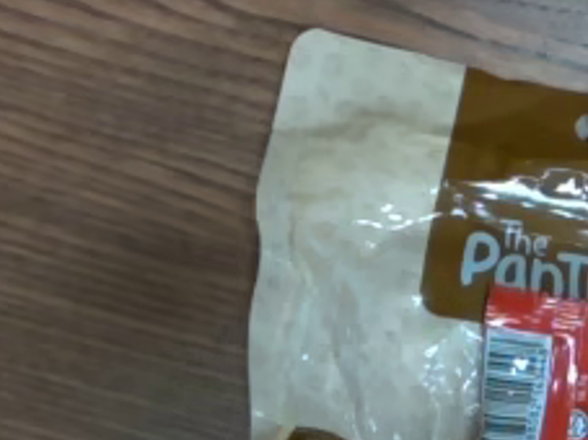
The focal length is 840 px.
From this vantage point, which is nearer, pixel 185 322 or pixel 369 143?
pixel 369 143

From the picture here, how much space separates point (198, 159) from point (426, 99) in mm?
62

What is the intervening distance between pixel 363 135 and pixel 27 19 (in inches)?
3.63

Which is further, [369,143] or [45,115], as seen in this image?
[45,115]

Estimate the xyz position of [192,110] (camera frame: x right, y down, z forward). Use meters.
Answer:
(-0.025, -0.028, 0.229)

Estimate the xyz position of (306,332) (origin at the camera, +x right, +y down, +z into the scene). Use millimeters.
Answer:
(4, 28, 211)

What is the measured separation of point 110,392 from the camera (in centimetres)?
24.0

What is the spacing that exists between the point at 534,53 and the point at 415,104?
0.034 metres

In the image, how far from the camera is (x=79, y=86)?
23.3 centimetres

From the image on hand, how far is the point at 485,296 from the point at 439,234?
0.019 metres

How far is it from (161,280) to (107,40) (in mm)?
63

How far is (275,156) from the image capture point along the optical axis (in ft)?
0.718

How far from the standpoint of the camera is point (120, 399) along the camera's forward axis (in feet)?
0.786

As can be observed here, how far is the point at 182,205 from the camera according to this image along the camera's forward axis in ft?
0.759

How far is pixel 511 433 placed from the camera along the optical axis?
0.188 m

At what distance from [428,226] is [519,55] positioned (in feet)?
0.171

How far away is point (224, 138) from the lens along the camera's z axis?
0.748ft

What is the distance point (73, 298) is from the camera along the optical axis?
0.239m

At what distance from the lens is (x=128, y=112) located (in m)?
0.231

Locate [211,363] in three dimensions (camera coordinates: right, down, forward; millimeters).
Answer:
(-22, 40, 234)

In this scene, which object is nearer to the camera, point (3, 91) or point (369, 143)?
point (369, 143)
